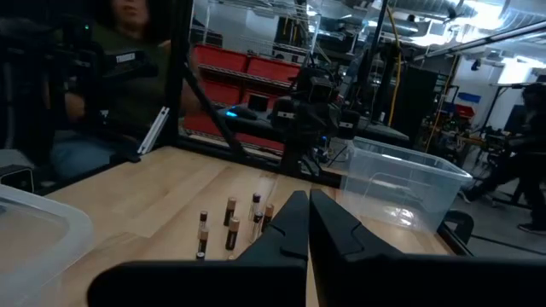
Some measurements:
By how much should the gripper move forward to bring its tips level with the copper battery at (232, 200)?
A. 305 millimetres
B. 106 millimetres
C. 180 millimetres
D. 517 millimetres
A
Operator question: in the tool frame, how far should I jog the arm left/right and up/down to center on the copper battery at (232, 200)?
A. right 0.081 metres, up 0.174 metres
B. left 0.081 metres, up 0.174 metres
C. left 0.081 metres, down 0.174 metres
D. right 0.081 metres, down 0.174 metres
C
